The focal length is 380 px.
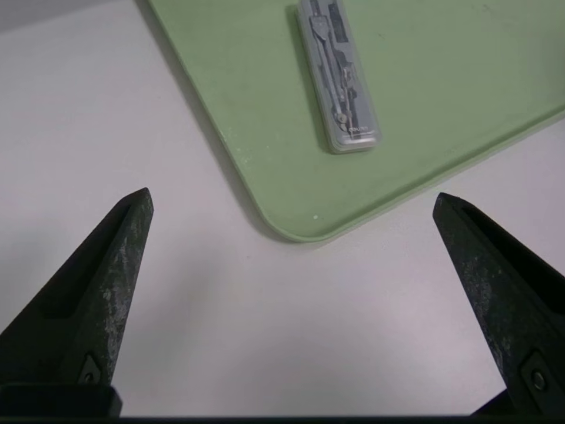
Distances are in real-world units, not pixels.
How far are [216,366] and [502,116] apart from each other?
0.284 m

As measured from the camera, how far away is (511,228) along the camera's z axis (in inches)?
11.27

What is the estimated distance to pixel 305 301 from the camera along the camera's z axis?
0.791 ft

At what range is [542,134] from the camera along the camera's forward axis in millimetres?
314

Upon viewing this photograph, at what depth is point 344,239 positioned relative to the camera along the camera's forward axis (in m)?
0.257

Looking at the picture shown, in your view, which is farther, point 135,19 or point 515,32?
point 515,32

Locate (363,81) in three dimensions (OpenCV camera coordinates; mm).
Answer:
(57, -93, 274)

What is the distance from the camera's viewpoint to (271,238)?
0.810 feet

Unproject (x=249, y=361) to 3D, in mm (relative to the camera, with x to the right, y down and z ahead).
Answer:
(-20, 90, 225)

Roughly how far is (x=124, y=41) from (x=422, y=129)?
0.740 ft

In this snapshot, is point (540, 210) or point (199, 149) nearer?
point (199, 149)

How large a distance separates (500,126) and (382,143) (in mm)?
104

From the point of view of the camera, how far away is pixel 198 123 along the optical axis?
25.6cm

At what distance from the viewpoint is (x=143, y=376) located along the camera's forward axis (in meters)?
0.211

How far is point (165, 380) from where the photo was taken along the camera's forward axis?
213 mm

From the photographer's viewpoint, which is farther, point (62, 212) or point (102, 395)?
point (62, 212)

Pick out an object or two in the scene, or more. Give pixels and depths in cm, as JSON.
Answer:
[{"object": "slim case", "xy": [339, 80], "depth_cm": 27.1}]

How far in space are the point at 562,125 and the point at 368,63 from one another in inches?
6.74
